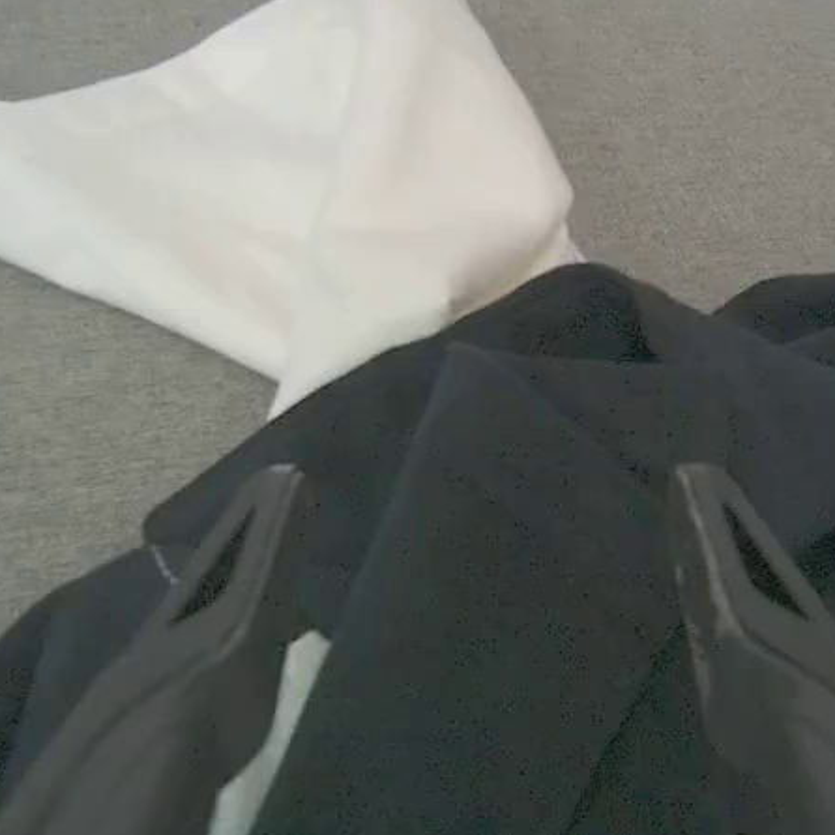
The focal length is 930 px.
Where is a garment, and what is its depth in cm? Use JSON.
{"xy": [201, 208], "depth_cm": 22.5}
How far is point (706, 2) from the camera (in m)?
0.34
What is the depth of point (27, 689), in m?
0.14
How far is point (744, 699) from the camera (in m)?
0.08
